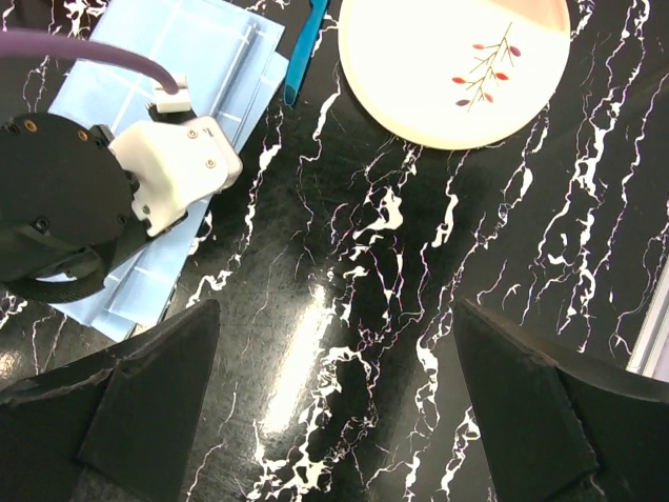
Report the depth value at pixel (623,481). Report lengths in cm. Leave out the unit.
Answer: 6.3
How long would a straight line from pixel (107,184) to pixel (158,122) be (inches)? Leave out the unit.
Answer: 2.8
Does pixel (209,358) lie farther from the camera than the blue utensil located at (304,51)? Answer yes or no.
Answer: no
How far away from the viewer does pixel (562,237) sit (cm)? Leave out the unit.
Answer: 38.0
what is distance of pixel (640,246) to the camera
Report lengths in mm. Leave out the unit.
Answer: 378
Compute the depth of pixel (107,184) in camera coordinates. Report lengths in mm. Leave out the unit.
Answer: 184
